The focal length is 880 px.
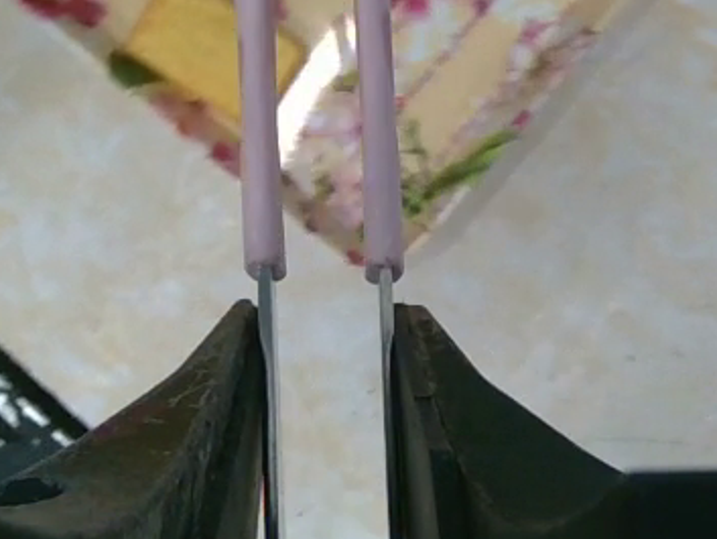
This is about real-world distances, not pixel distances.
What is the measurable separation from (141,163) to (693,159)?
0.199 metres

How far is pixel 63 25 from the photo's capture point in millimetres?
303

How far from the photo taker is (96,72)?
1.029 feet

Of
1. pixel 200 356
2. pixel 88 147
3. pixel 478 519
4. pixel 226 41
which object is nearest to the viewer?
pixel 478 519

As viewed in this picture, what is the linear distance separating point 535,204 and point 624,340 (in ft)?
0.195

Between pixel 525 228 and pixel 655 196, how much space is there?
0.157ft

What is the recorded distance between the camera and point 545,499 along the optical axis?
0.235 ft

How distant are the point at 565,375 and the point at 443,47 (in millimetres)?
126

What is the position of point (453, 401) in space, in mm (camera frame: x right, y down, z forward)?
(11, 15, 100)

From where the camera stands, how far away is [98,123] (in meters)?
0.317

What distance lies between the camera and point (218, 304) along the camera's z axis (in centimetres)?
32.5

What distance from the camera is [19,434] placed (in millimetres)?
334

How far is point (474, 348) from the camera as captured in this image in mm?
324

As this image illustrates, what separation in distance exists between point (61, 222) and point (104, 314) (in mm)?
37

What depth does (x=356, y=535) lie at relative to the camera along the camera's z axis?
0.335 metres

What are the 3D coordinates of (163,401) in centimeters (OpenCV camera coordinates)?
(-2.2, 1.5, 10.1)

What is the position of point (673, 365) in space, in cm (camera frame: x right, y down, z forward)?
(11.4, 3.4, 32.2)

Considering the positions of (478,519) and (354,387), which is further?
(354,387)

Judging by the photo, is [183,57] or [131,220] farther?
[131,220]

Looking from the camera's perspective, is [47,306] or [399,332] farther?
[47,306]

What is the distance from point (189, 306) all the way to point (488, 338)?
0.110 m

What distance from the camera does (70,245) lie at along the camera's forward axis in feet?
1.062

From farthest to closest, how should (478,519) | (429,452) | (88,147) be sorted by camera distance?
(88,147) → (429,452) → (478,519)
